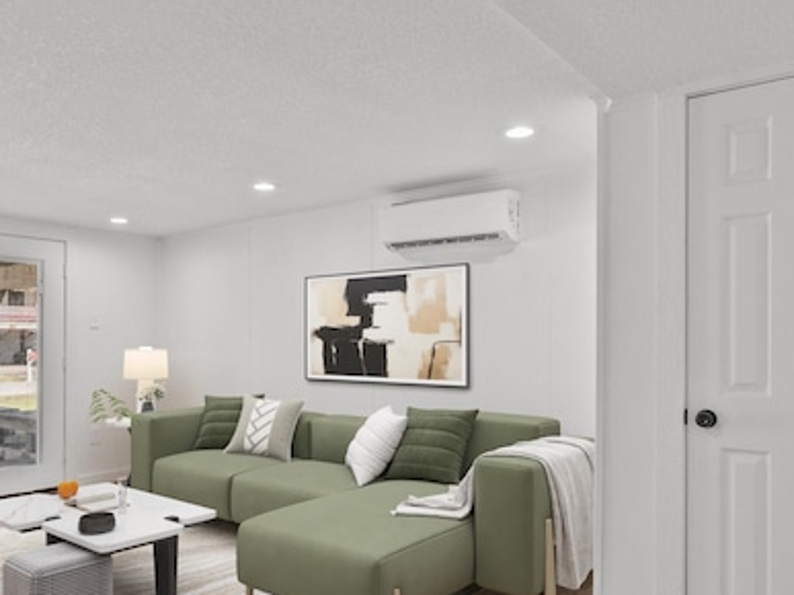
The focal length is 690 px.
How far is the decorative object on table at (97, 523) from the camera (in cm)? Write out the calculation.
Edge pixels: (78, 525), (116, 521)
Physical span ≈ 17.4 cm
Apparent span = √((116 - 78)² + (525 - 521)²) = 38 px
Distance = focal length × physical span / apparent span = 690 × 17.4 / 38 = 315.9 cm
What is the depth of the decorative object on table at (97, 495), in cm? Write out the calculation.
Edge pixels: (67, 502), (119, 494)
Physical span ≈ 26.8 cm
Apparent span = √((119 - 67)² + (502 - 494)²) = 53 px
Distance = focal length × physical span / apparent span = 690 × 26.8 / 53 = 348.9 cm
